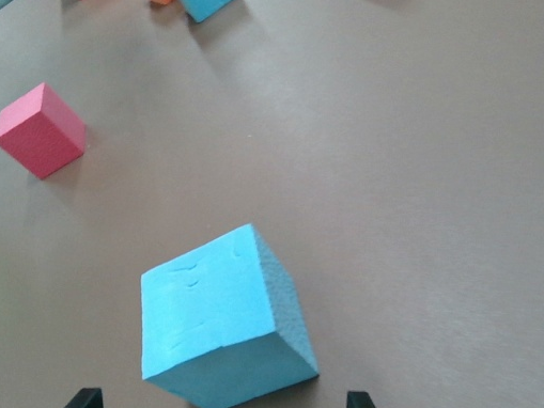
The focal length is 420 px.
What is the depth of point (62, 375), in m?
0.28
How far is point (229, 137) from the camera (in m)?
0.34
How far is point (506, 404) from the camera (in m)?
0.17
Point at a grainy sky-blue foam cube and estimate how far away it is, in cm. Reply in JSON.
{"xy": [226, 341], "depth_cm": 16.9}
